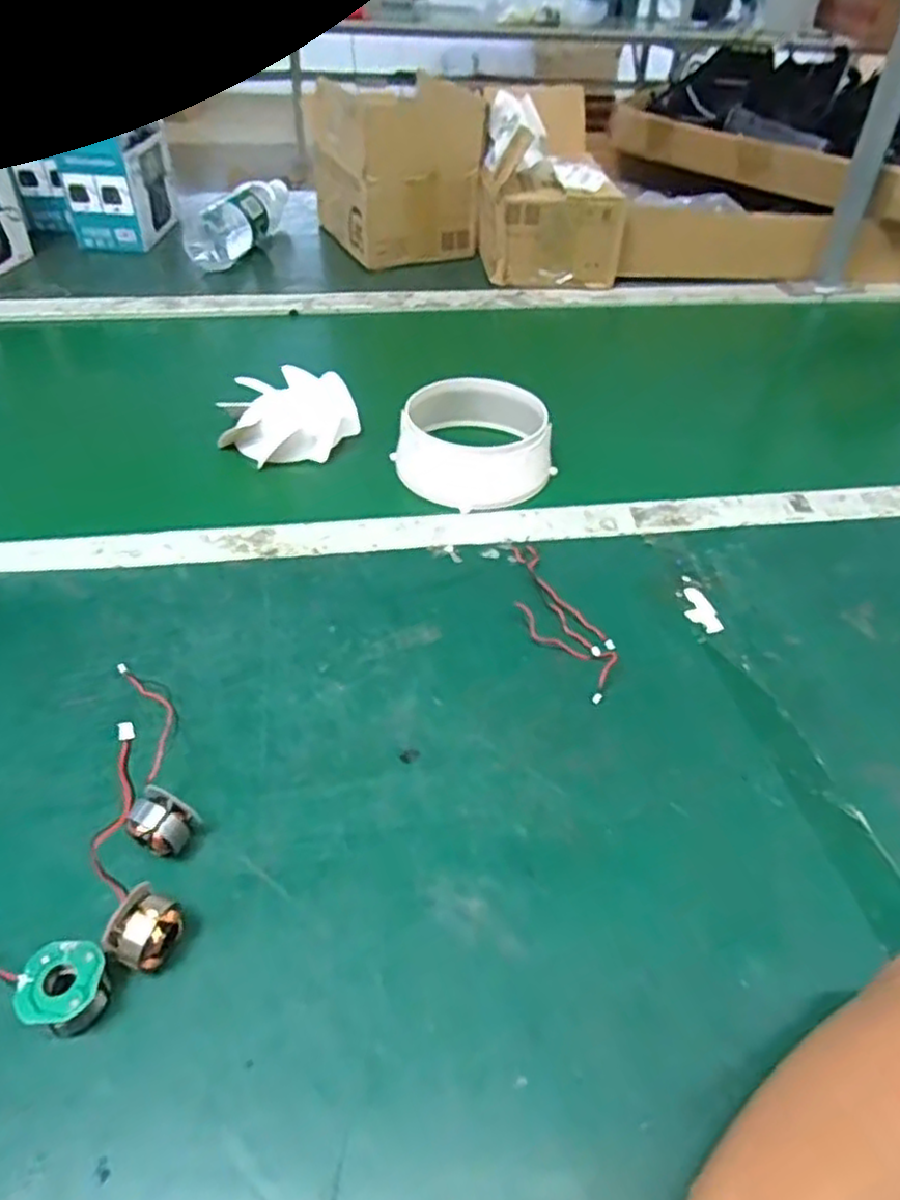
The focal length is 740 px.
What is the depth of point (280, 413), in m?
0.605
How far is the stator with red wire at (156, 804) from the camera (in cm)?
37.7
